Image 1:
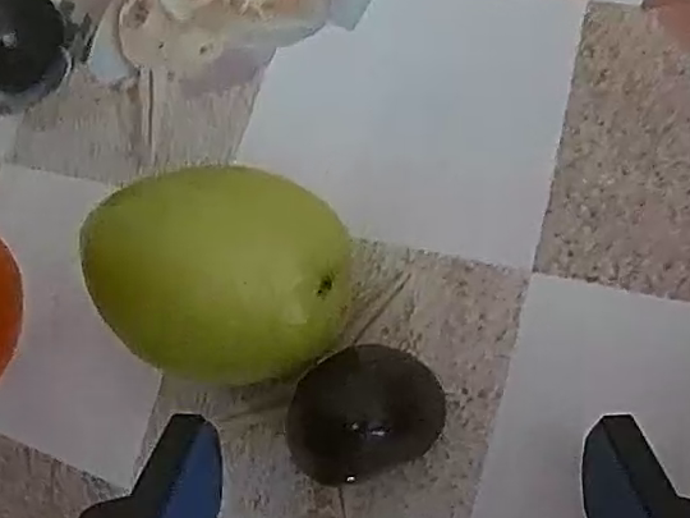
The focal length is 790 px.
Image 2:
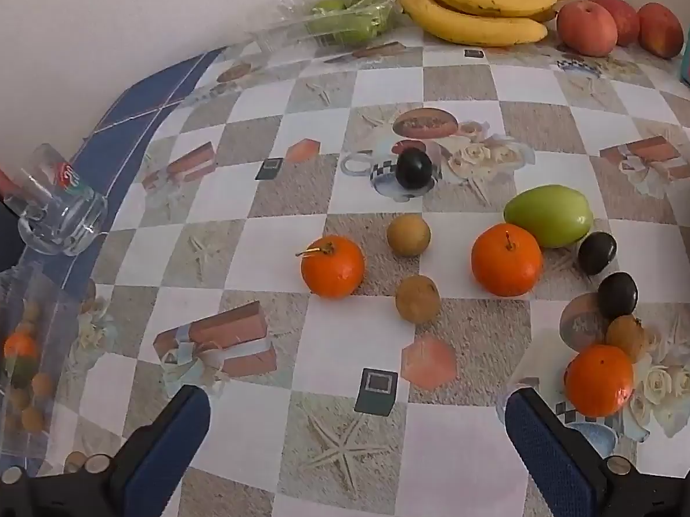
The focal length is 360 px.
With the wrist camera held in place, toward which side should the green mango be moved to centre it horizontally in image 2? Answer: left
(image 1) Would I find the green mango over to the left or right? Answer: left
